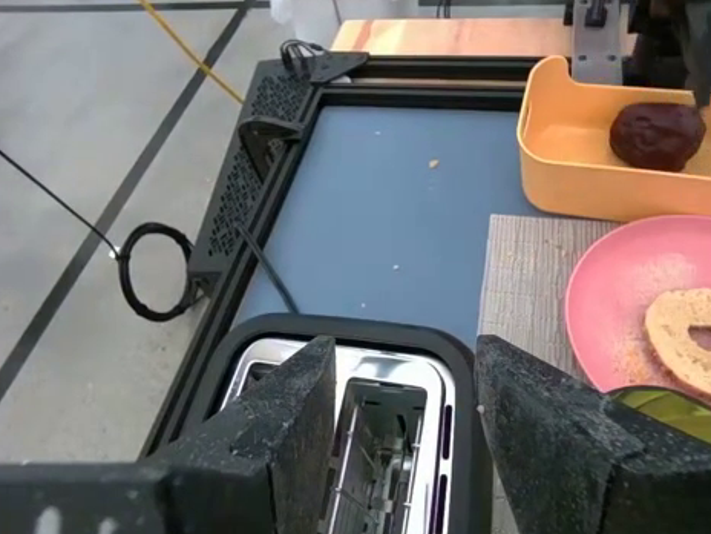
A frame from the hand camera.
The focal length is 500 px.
Straight-line distance, the surface at x=169, y=22 to the surface at x=34, y=48: 0.73 m.
In this image, the depth of the surface at x=118, y=46 is roughly 2.47 m.
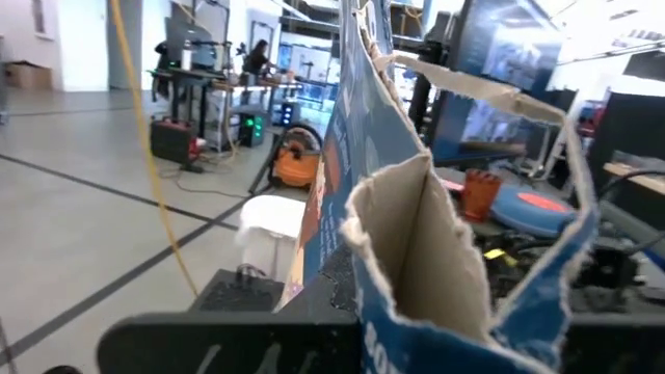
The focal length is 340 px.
Straight-line distance, the surface at x=295, y=39 to the surface at x=18, y=201: 4.03 m.
In this image, the depth of the surface at x=454, y=49 is roughly 0.68 m.
